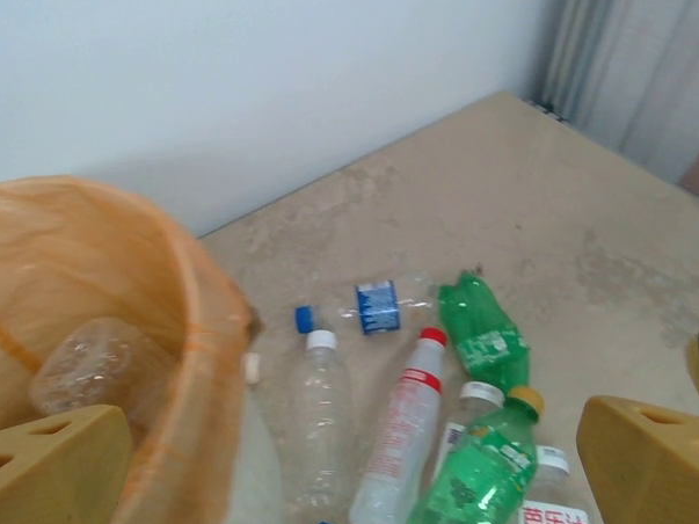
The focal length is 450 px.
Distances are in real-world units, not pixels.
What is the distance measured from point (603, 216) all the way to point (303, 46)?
0.448 m

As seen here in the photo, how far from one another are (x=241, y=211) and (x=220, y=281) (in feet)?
1.511

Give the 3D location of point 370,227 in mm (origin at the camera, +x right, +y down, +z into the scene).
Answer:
(29, -47, 624)

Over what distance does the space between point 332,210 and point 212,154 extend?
0.590 ft

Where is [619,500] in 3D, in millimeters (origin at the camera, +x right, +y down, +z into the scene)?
(49, 43, 81)

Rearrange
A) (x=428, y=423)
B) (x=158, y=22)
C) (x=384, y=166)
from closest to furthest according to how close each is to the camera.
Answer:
(x=428, y=423) → (x=158, y=22) → (x=384, y=166)

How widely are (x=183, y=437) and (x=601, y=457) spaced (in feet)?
0.464

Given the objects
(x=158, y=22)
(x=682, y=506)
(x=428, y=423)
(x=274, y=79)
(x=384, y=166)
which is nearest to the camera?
(x=682, y=506)

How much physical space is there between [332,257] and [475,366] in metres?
0.236

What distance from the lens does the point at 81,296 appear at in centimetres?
34.2

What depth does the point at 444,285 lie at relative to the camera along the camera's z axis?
0.501 m

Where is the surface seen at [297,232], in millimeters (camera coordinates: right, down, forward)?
(-73, -41, 632)

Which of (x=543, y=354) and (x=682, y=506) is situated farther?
(x=543, y=354)

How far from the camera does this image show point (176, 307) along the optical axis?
1.119 feet

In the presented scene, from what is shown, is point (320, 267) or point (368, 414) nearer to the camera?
point (368, 414)

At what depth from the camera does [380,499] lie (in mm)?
358

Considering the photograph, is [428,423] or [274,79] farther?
[274,79]

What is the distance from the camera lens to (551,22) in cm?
72.7

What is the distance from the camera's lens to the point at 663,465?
0.228 feet

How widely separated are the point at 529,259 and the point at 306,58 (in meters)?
0.378

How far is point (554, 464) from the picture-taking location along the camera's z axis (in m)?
0.382

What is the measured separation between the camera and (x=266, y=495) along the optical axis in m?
0.324

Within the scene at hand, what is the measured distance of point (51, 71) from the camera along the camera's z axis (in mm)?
432
